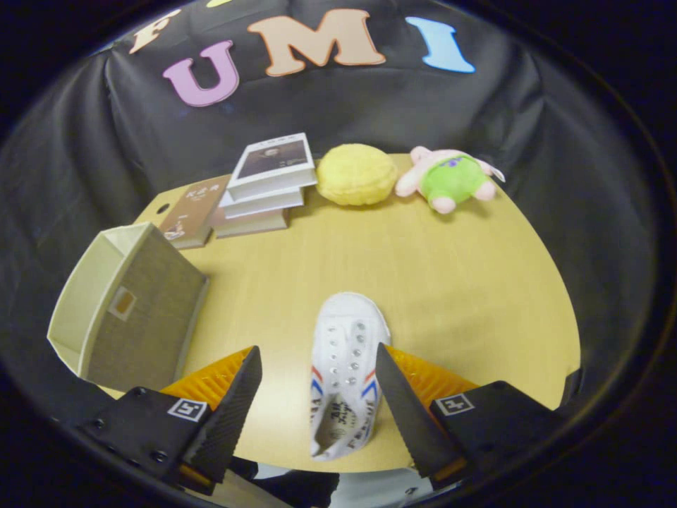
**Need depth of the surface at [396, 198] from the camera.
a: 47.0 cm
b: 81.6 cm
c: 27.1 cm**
a

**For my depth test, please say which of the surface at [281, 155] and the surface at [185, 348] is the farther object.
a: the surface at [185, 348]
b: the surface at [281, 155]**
b

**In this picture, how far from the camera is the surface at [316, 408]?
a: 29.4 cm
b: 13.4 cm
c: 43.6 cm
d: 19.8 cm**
d

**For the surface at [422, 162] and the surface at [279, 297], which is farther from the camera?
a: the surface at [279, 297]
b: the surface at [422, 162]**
b

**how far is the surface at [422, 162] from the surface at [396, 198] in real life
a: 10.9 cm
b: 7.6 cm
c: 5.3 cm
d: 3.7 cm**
a

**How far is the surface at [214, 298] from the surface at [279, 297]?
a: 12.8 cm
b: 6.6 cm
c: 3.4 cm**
a

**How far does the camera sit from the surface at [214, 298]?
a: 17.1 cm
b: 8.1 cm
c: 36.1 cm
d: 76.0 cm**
c

